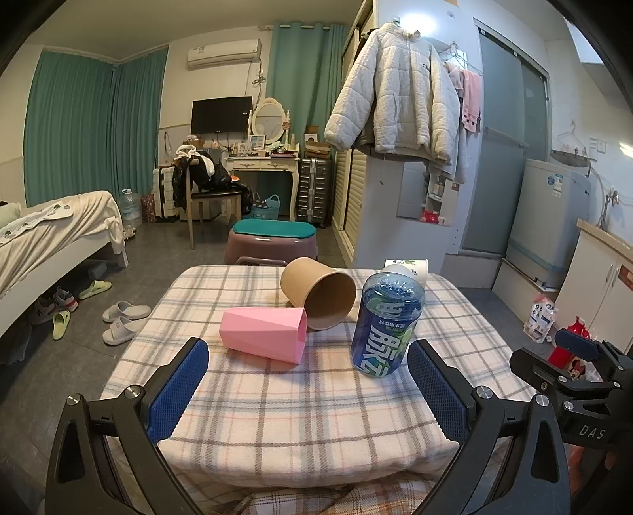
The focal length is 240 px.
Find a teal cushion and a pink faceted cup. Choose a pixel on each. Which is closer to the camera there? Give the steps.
Teal cushion: pixel (274, 228), depth ≈ 89.0 cm
Pink faceted cup: pixel (264, 334), depth ≈ 25.7 cm
Compare the depths: 25.7 < 89.0
Answer: pink faceted cup
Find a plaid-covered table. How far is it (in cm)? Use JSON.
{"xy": [300, 415], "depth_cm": 21.6}
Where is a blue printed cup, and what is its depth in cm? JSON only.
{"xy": [385, 324], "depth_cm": 23.4}
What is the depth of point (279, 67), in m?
2.035
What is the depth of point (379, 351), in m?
0.251
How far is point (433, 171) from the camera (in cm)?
113.5
